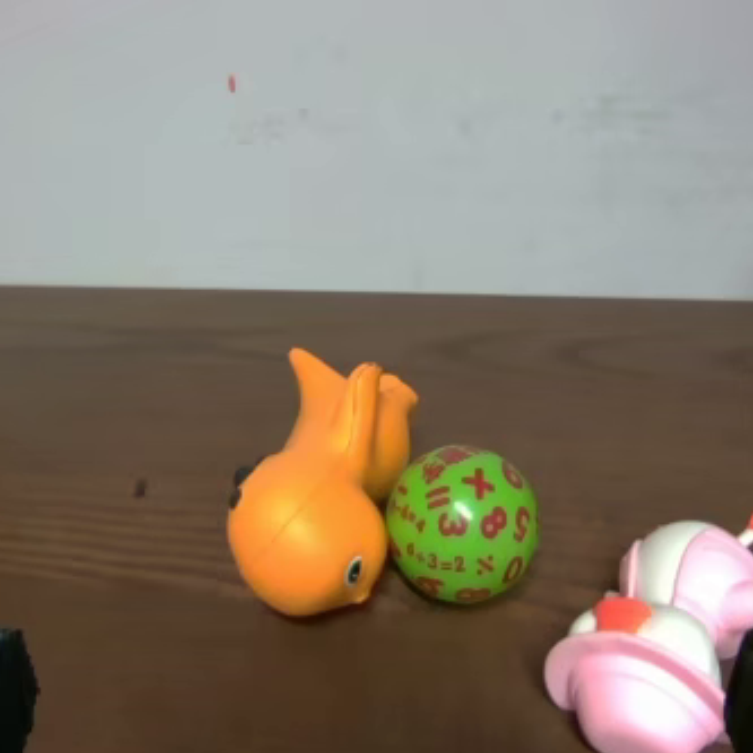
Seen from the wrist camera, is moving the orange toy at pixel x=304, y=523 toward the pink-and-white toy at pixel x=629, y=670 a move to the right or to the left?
right

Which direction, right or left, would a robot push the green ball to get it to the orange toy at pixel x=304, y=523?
left

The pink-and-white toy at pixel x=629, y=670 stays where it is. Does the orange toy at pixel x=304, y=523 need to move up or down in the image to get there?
down

